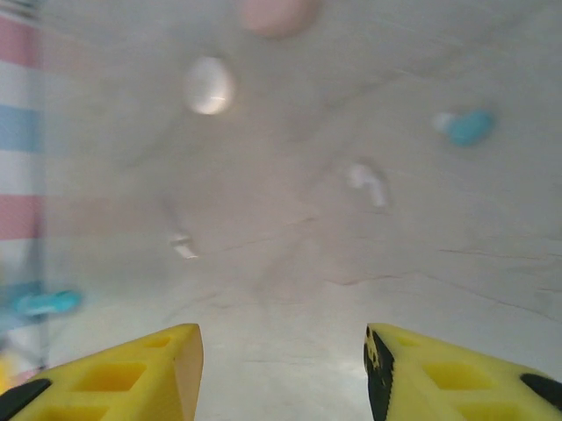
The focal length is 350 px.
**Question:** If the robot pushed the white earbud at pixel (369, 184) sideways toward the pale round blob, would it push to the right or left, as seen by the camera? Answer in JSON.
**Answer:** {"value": "left"}

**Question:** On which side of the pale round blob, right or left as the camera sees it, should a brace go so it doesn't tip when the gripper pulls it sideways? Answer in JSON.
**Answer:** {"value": "right"}

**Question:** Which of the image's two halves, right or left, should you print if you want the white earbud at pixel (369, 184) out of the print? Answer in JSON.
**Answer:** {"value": "left"}

